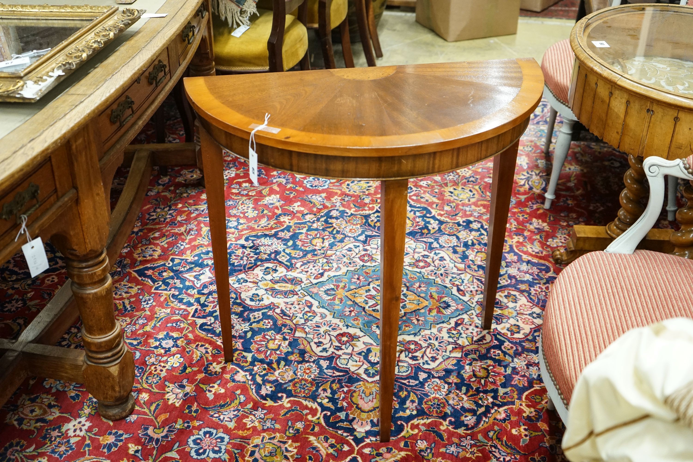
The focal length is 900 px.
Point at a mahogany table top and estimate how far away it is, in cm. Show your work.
Position in the image: (373, 105)
Endpoints: (196, 111), (540, 100)
Size in pixels = √((540 - 196)² + (111 - 100)²) = 344 px
Actual size ≈ 73.5 cm
Distance from the camera = focal length × actual size / size in pixels = 900 × 73.5 / 344 = 192.3 cm
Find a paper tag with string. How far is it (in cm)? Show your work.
Position in the image: (253, 153)
Endpoints: (253, 183), (265, 113)
Size in pixels = √((265 - 253)² + (183 - 113)²) = 71 px
Actual size ≈ 14.5 cm
Distance from the camera = focal length × actual size / size in pixels = 900 × 14.5 / 71 = 183.8 cm
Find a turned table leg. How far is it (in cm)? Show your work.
Position in the image: (94, 282)
Endpoints: (77, 132), (113, 419)
Size in pixels = √((113 - 77)² + (419 - 132)²) = 289 px
Actual size ≈ 64.4 cm
Distance from the camera = focal length × actual size / size in pixels = 900 × 64.4 / 289 = 200.6 cm
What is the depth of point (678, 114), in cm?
201.3
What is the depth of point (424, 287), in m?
2.677
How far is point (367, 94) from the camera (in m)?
1.984
